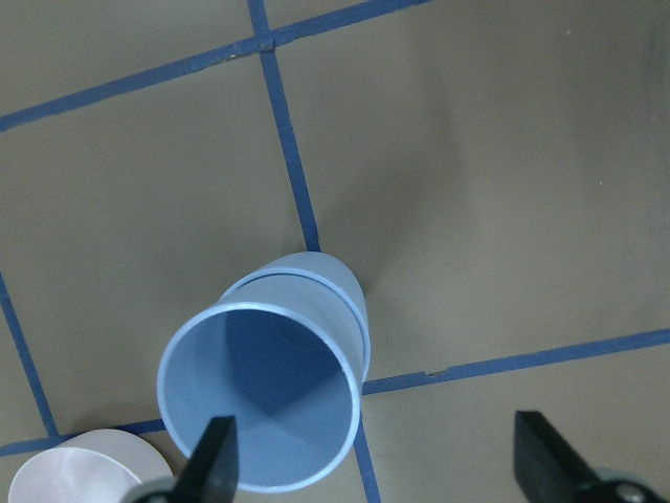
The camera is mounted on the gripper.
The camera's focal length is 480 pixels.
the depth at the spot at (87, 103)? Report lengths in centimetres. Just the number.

32.1

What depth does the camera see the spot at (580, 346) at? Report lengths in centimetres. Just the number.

31.0

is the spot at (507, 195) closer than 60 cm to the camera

Yes.

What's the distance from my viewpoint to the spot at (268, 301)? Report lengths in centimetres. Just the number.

17.8

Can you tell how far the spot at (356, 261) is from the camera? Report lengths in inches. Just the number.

12.5

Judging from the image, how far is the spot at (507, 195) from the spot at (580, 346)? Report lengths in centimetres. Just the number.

10.9

